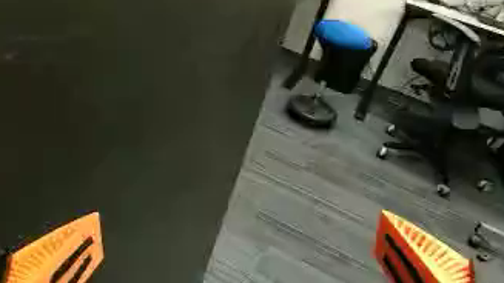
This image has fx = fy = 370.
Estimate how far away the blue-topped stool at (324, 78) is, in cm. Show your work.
Physical span ≈ 61.5 cm
Endpoints: (302, 123), (352, 24)
Apparent span = √((352 − 302)² + (123 − 24)²) = 111 px
Depth = focal length × physical span ÷ apparent span = 370 × 61.5 ÷ 111 = 205.0 cm
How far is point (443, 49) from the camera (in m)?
2.443
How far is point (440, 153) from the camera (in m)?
2.171
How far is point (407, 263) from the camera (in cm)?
15.1
